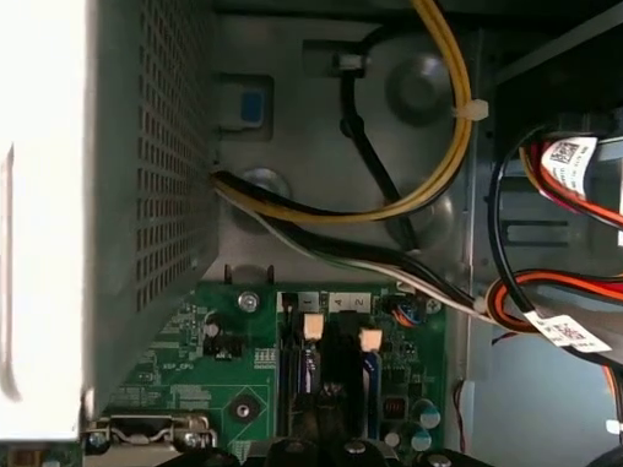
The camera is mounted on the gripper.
Prompt: please estimate depth for the point at (339,180)
(Unit: cm) Reply in plain English.
Response: The point at (339,180) appears at a camera distance of 20.2 cm.

Prompt: So how far away from us is the point at (72,34) in this picture? (Unit: cm) Reply in plain English.
Response: Seen from the camera, the point at (72,34) lies at a depth of 4.3 cm.

Prompt: Tell me if the point at (603,462) is nearer to the camera than 10 cm. Yes or no?
Response: No

Prompt: closer one? the point at (155,34) / the point at (568,322)
Reply in plain English.
Response: In the comparison between the point at (155,34) and the point at (568,322), the closer to the camera is the point at (155,34).

Prompt: Which has the larger distance to the camera, the point at (174,91) or the point at (307,429)? Reply in plain English.
Response: In this photo, of the point at (174,91) and the point at (307,429), the more distant one is the point at (307,429).

Prompt: If you stretched a string from the point at (339,180) straight to the point at (568,322), how long would it be? (Unit: cm) Reply in plain English.
Response: distance from the point at (339,180) to the point at (568,322) is roughly 10.4 cm

Prompt: Distance, the point at (72,34) to the point at (603,462)? (Unit: cm) Reply in plain English.
Response: The distance separating the point at (72,34) and the point at (603,462) is roughly 18.6 cm.

